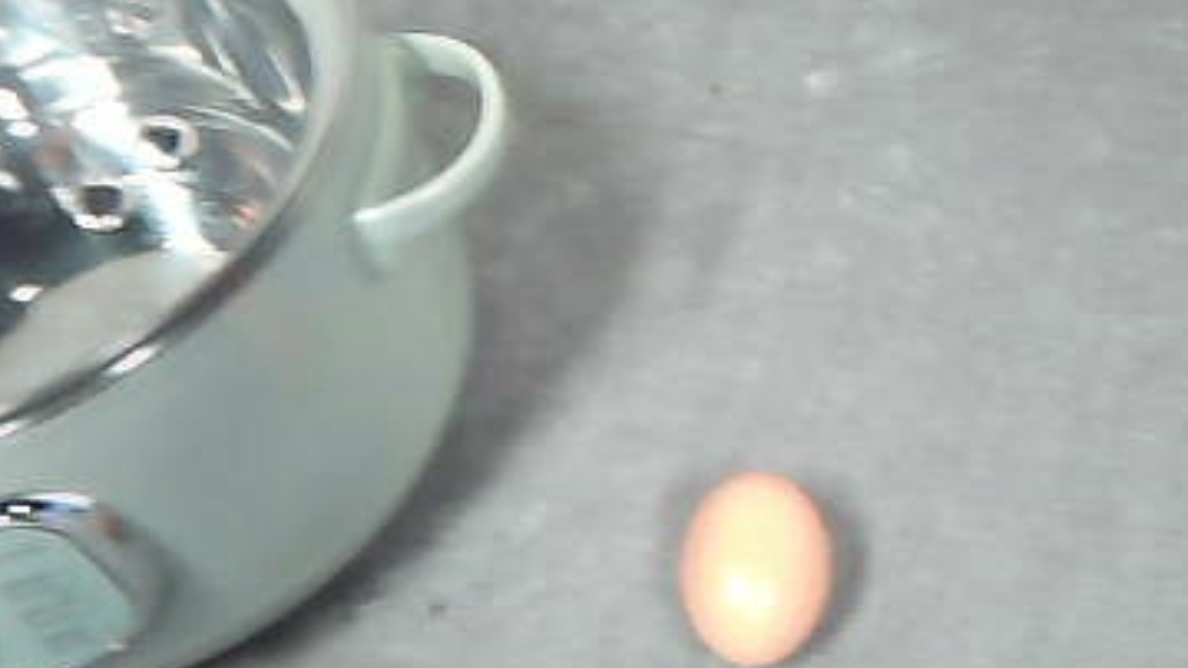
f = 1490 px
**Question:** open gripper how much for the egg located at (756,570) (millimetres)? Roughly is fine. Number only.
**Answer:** 44

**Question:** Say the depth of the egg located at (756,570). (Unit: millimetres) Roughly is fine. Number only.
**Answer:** 416

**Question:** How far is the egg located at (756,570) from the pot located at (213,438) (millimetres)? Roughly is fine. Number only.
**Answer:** 148

